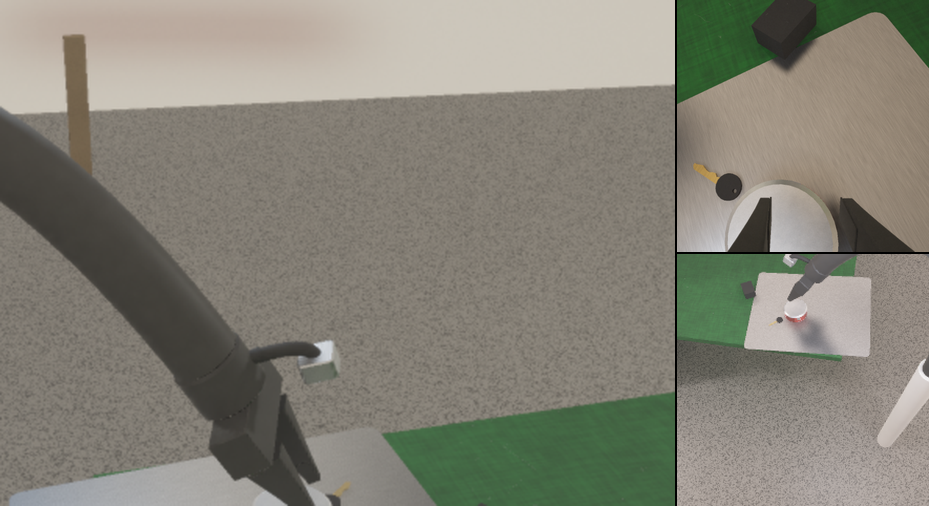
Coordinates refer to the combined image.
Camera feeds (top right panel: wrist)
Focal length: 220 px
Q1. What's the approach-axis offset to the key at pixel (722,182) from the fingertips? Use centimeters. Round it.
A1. Still 7 centimeters.

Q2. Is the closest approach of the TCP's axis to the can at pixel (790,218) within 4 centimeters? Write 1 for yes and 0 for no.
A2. 1

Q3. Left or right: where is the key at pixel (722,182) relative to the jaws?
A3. For the key at pixel (722,182), it's left.

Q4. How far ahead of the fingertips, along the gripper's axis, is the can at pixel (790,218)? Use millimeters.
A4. 21 millimeters forward.

